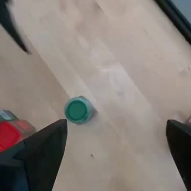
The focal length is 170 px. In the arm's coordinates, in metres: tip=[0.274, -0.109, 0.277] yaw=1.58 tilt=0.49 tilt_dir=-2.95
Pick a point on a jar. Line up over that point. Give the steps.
Jar: pixel (77, 110)
Spot straight below the gripper: (117, 119)
Gap right in the image ≈ -0.066 m
Gap up in the image ≈ 0.017 m
Image right, in the arm's axes = (cos(yaw), sin(yaw)) = (cos(1.58), sin(1.58)) = (-0.009, 1.000)
Image up, in the arm's axes = (-sin(yaw), cos(yaw)) = (-1.000, -0.009)
Move = gap right × image right + gap up × image up = -0.066 × (-0.009, 1.000) + 0.017 × (-1.000, -0.009) = (-0.016, -0.066) m
New position = tip + move = (0.274, -0.109) + (-0.016, -0.066) = (0.258, -0.175) m
Distance to move = √((-0.016)² + (-0.066)²) = 0.068 m
Lined up already (within 0.02 m)? 0.068 ≥ 0.02, so no
